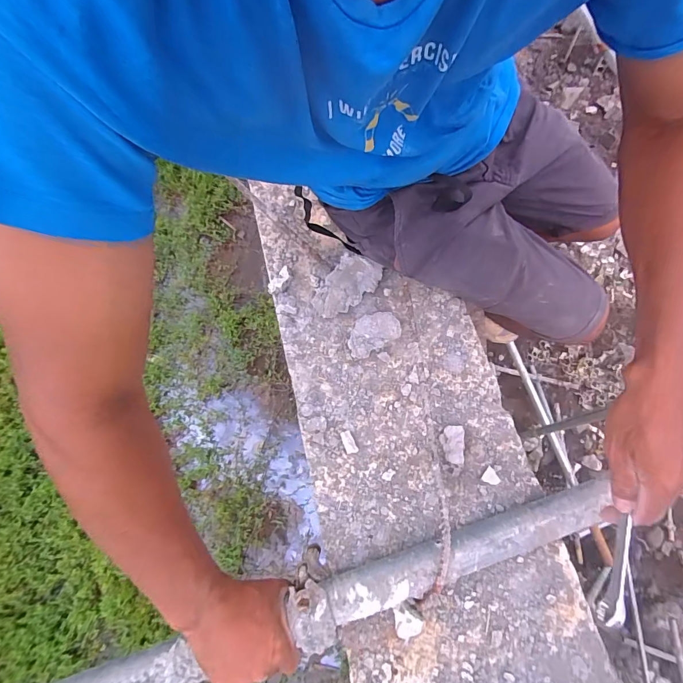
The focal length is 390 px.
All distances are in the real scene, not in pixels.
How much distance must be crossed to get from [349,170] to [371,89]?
13.9 centimetres

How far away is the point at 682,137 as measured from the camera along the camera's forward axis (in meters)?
0.296

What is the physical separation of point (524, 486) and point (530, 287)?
273mm

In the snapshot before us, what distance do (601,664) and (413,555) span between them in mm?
254

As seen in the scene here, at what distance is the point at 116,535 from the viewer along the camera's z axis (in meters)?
0.331

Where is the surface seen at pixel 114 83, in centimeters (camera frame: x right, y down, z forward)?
(-9.6, -11.1, 17.4)

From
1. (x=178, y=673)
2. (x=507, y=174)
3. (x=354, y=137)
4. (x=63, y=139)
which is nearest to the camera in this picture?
(x=63, y=139)

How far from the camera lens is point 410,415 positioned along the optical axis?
1.812 feet

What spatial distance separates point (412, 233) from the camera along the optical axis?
0.520 metres

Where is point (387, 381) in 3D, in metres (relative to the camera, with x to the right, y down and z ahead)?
(0.073, 0.057, 0.573)

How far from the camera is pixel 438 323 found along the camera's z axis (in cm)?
59.9

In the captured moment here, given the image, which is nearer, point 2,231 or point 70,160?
point 70,160

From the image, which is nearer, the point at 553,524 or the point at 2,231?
the point at 2,231

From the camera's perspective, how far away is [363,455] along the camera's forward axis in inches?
21.28

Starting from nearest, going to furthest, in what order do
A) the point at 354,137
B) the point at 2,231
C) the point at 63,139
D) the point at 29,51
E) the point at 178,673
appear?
the point at 29,51
the point at 63,139
the point at 2,231
the point at 354,137
the point at 178,673

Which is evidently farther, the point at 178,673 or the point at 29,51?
the point at 178,673

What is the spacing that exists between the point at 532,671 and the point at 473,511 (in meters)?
0.176

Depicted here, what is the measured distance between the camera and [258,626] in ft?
1.357

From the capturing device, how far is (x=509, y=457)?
518mm

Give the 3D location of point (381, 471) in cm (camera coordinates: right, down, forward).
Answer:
(5.8, 17.3, 52.6)

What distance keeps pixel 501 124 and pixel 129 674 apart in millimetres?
784

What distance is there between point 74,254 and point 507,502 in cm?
52.3

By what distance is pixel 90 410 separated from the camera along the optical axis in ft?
0.941
